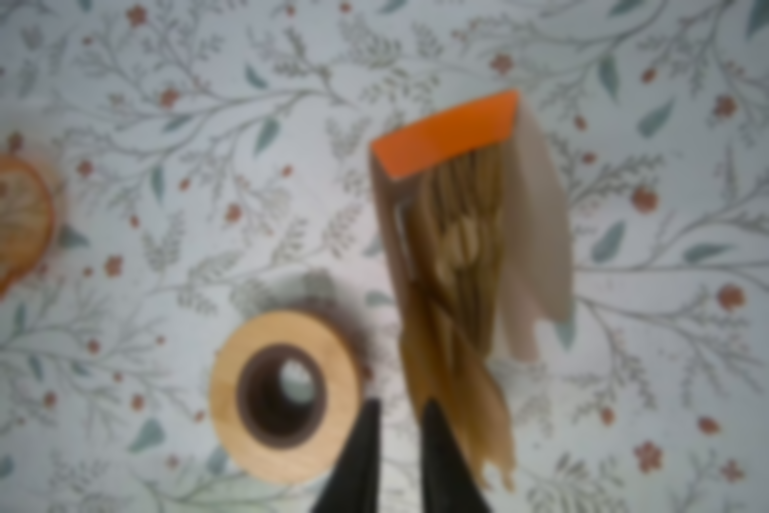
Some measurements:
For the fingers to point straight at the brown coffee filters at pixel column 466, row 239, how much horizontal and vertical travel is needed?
right by 25 mm, up by 38 mm

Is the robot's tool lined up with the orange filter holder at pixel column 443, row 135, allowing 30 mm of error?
no

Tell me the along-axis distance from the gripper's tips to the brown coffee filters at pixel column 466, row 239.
38 mm

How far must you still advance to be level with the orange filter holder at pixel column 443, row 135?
46 mm

